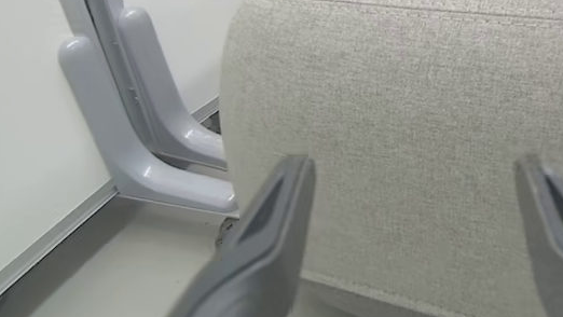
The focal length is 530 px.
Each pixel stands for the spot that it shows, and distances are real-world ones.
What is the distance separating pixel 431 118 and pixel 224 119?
0.579ft

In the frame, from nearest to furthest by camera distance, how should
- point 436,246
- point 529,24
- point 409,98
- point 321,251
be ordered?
point 529,24, point 409,98, point 436,246, point 321,251

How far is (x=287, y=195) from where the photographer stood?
97 millimetres

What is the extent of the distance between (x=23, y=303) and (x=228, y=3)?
43.2 cm

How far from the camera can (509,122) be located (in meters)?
0.259

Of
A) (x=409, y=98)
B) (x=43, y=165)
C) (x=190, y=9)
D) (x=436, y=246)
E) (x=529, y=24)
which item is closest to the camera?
(x=529, y=24)

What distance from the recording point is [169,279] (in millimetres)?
633

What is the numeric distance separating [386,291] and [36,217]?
0.377 metres

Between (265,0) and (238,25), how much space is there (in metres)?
0.030

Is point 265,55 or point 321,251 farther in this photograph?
point 321,251

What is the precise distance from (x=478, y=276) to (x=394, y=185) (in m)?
0.081

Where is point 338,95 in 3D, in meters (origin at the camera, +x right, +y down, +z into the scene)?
(0.034, -0.038, 0.318)

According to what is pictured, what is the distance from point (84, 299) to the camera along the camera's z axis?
0.633 meters

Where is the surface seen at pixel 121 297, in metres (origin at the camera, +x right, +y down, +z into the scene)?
(-0.163, 0.146, 0.627)

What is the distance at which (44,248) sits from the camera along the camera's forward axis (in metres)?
0.615

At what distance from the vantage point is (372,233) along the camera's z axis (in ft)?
1.174

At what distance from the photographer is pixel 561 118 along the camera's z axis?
24.3cm

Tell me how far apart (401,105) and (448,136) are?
32 mm

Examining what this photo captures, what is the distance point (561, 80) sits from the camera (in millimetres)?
239

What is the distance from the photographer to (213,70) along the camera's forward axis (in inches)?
30.59

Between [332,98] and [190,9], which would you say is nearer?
[332,98]

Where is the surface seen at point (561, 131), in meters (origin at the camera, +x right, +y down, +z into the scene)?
(0.141, -0.014, 0.245)
